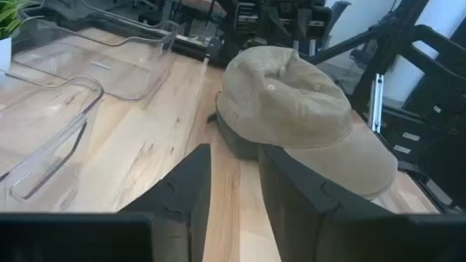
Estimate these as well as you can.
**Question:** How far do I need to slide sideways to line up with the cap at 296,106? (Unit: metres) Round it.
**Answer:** 0.09 metres to the right

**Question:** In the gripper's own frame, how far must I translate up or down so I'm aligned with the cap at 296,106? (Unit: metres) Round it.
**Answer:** 0.06 metres down

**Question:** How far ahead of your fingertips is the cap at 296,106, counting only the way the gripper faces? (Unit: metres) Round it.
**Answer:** 0.23 metres

